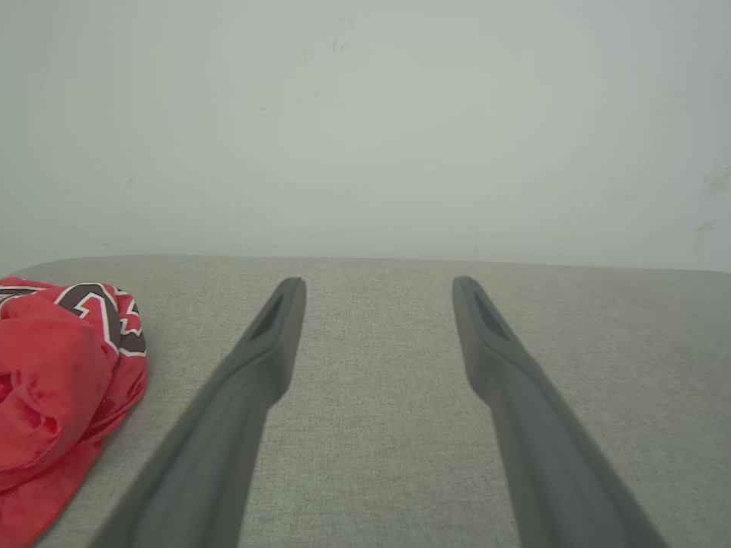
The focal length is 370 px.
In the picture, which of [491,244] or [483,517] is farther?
[491,244]

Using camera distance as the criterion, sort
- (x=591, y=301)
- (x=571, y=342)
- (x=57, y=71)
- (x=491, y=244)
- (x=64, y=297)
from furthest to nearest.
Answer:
(x=491, y=244), (x=57, y=71), (x=591, y=301), (x=571, y=342), (x=64, y=297)

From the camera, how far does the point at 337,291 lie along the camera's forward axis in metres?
0.407

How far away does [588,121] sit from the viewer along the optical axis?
0.575 metres

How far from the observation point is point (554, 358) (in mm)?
321

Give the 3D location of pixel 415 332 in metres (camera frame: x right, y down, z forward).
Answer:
(0.046, 0.055, 0.345)

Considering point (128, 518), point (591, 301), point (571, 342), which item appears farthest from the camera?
point (591, 301)

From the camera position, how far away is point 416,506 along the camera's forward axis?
8.38 inches

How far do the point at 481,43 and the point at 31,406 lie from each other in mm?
615

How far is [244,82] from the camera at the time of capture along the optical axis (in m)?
0.523

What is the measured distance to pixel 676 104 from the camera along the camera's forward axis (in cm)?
56.8

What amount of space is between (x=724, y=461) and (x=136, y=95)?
74.8cm

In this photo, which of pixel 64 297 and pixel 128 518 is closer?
pixel 128 518

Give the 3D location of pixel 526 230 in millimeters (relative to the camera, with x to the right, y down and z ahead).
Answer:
(296, -79, 664)

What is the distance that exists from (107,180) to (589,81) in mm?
762

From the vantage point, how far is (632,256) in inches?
27.83

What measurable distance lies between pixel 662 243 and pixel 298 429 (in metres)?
0.801

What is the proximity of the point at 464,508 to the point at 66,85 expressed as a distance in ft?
2.238

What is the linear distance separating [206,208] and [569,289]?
54.5cm

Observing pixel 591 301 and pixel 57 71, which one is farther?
pixel 57 71

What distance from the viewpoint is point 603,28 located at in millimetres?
511

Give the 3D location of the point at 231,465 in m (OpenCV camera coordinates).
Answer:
(-0.022, 0.032, 0.064)

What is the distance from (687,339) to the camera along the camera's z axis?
35.8 centimetres
